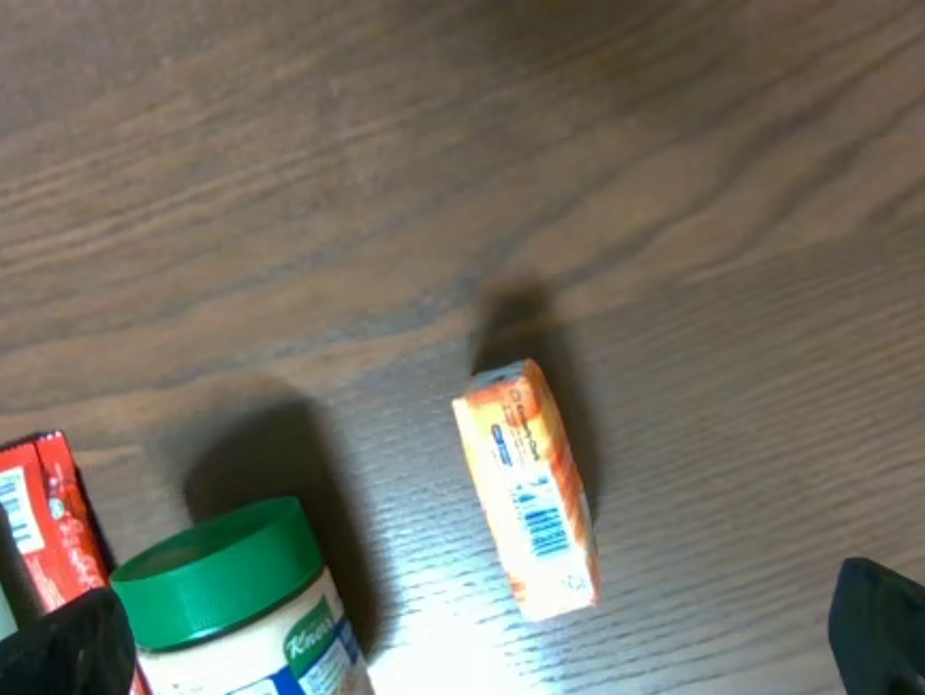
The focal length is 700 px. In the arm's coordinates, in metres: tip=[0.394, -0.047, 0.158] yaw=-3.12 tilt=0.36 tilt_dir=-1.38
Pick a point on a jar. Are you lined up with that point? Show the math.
Jar: pixel (248, 653)
Going straight down, the gripper lands at: (488, 471)
Error right in the image ≈ -0.072 m
Error up in the image ≈ -0.055 m
Image right, in the arm's axes = (cos(yaw), sin(yaw)) = (cos(-3.12), sin(-3.12)) = (-1.000, -0.022)
Image up, in the arm's axes = (-sin(yaw), cos(yaw)) = (0.022, -1.000)
Move = error right × image right + error up × image up = -0.072 × (-1.000, -0.022) + (-0.055) × (0.022, -1.000) = (0.071, 0.057) m
Target = tip + move = (0.394, -0.047) + (0.071, 0.057) = (0.465, 0.010) m
Length of the move = √(0.071² + 0.057²) = 0.091 m
Lined up (within 0.02 m)? 0.091 ≥ 0.02, so no
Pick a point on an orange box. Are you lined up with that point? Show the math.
Orange box: pixel (520, 458)
Going straight down, the gripper lands at: (488, 471)
Error right in the image ≈ 0.009 m
Error up in the image ≈ 0.004 m
Image right, in the arm's axes = (cos(yaw), sin(yaw)) = (cos(-3.12), sin(-3.12)) = (-1.000, -0.022)
Image up, in the arm's axes = (-sin(yaw), cos(yaw)) = (0.022, -1.000)
Move = error right × image right + error up × image up = 0.009 × (-1.000, -0.022) + 0.004 × (0.022, -1.000) = (-0.009, -0.004) m
Target = tip + move = (0.394, -0.047) + (-0.009, -0.004) = (0.385, -0.051) m
Length of the move = √((-0.009)² + (-0.004)²) = 0.010 m
Lined up (within 0.02 m)? 0.010 < 0.02, so yes
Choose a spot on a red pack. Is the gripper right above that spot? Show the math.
Red pack: pixel (30, 469)
Going straight down, the gripper lands at: (488, 471)
Error right in the image ≈ -0.179 m
Error up in the image ≈ -0.013 m
Image right, in the arm's axes = (cos(yaw), sin(yaw)) = (cos(-3.12), sin(-3.12)) = (-1.000, -0.022)
Image up, in the arm's axes = (-sin(yaw), cos(yaw)) = (0.022, -1.000)
Move = error right × image right + error up × image up = -0.179 × (-1.000, -0.022) + (-0.013) × (0.022, -1.000) = (0.179, 0.017) m
Target = tip + move = (0.394, -0.047) + (0.179, 0.017) = (0.573, -0.030) m
Length of the move = √(0.179² + 0.017²) = 0.180 m
Lined up (within 0.02 m)? 0.180 ≥ 0.02, so no
